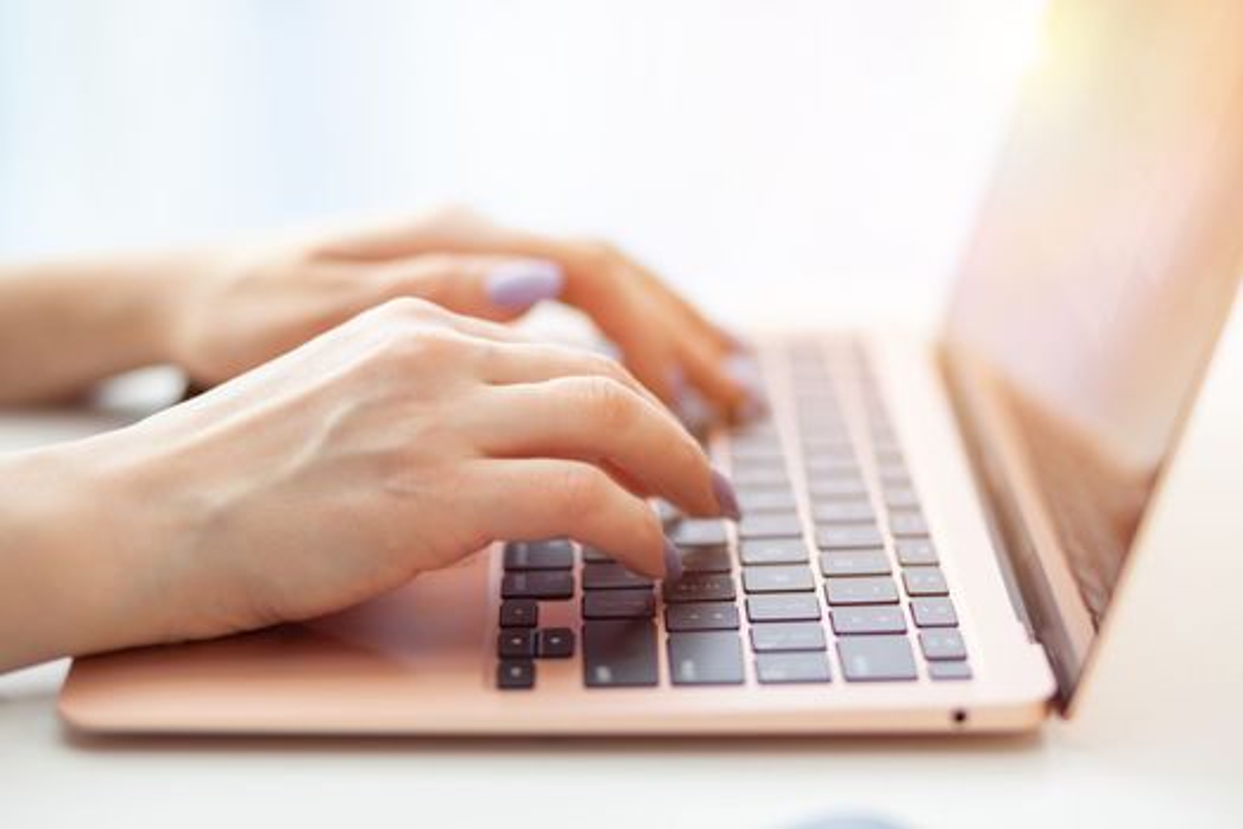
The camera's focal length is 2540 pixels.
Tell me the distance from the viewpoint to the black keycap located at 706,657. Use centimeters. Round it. 57 centimeters
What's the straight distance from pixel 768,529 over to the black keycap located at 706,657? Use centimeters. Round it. 7 centimeters
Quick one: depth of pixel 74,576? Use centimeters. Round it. 57 centimeters
